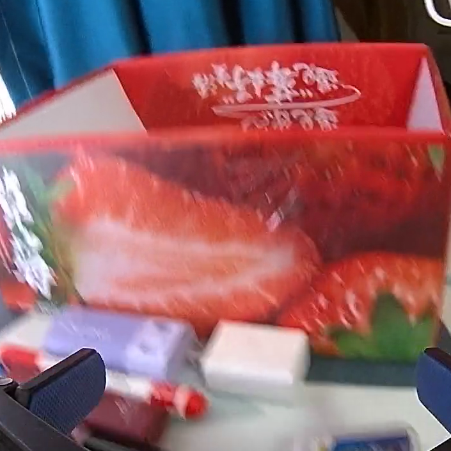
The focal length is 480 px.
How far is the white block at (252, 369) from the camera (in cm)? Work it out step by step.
Real size ~ 3.7 cm
Opposite edges: (249, 395), (259, 325)
Size in pixels = sqrt((259 - 249)**2 + (395 - 325)**2) = 71 px
Distance from the camera = focal length * real size / size in pixels = 480 * 3.7 / 71 = 25.0 cm
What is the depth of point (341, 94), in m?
0.390
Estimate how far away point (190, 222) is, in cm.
22.9
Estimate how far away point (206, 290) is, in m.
0.250
